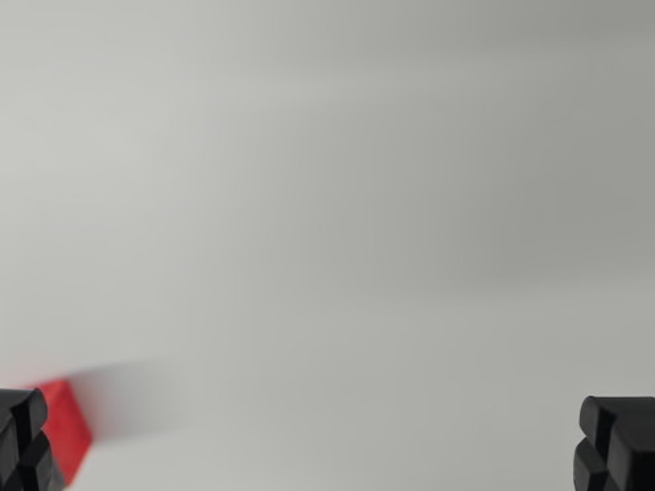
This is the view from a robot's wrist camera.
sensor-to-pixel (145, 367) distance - 0.475 m
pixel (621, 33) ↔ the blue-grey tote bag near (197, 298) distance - not visible
